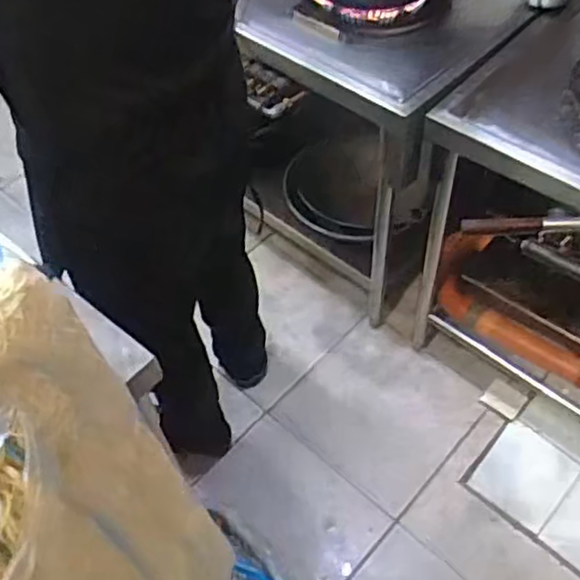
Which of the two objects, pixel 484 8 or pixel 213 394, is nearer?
pixel 484 8

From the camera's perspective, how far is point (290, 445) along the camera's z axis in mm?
1640

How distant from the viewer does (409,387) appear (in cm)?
171.7

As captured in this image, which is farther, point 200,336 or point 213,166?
point 200,336

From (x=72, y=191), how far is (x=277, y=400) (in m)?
0.683

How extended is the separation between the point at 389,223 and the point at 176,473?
2.366 feet

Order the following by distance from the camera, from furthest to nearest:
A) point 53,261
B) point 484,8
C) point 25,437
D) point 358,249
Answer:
point 358,249
point 53,261
point 484,8
point 25,437

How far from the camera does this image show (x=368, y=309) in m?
1.678

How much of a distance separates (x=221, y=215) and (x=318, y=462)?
0.650 m

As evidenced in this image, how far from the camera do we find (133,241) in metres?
1.412

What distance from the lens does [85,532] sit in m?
0.586

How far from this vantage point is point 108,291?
1468 millimetres

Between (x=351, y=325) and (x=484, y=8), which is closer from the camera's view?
(x=484, y=8)

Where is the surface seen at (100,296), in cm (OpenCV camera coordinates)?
(-40.5, 1.4, 147.0)

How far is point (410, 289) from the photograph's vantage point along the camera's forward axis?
1.640 m

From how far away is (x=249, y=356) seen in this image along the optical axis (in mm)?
1619

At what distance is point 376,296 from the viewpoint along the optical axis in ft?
5.400

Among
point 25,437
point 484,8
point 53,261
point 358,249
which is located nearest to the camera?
point 25,437

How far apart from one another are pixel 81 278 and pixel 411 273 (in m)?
0.742

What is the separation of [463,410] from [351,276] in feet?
1.513

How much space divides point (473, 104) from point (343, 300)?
2.199ft

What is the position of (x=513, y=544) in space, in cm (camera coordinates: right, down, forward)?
(46.5, 52.9, 140.9)

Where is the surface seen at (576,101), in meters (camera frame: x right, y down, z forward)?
(0.471, -0.308, 1.086)
